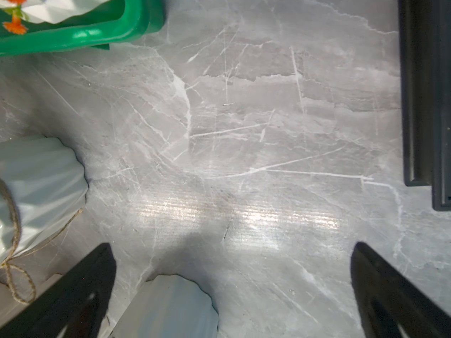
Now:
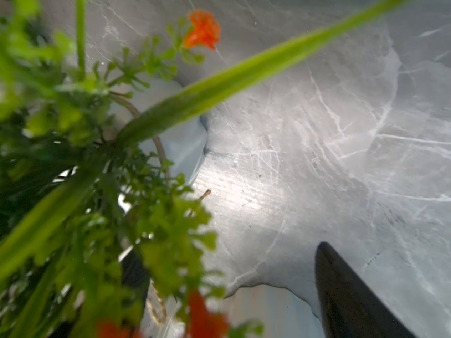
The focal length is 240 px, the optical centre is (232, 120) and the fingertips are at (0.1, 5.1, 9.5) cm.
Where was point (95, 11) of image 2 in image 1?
out of view
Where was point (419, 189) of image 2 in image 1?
[233, 168]
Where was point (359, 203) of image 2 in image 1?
[199, 191]
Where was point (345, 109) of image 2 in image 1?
[163, 125]
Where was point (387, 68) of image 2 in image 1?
[177, 89]
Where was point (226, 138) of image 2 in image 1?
[98, 168]
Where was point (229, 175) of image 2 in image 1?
[109, 194]
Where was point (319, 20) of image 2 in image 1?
[125, 70]
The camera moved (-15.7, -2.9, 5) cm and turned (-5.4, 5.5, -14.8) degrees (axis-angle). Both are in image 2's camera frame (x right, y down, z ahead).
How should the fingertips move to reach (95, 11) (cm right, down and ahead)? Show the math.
In image 1: out of view, so can't triangulate
Depth ≈ 17.4 cm
Right of the camera ≈ -9.9 cm
Down from the camera ≈ -7.4 cm
From the fingertips = (right, down, depth) − fingertips = (-9.9, -7.4, 17.4) − (0.1, 5.1, 9.5) = (-10.0, -12.5, 7.9) cm
Would closing now pinch that exact spot? no
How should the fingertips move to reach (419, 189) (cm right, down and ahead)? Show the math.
In image 1: (233, 168)
Lens distortion: small
Without the rotation = (233, 168) rotated by (5.4, -5.5, 14.8) degrees = (201, 141)
Parallax in x = 201 − 419 = -218 px
Pixels from centre = 201 − 232 = -31 px
Depth = (focal length × move right − pixels from centre × move ahead) / parallax = (240 × (-15.7) − (-31) × 5) / (-218) = (-3768 − (-155)) / (-218) = -3613 / (-218) = 16.6 cm
Right of the camera ≈ 13.0 cm
Down from the camera ≈ 4.5 cm
From the fingertips = (right, down, depth) − fingertips = (13.0, 4.5, 16.6) − (0.1, 5.1, 9.5) = (12.9, -0.6, 7.1) cm
Would closing now pinch that exact spot? no
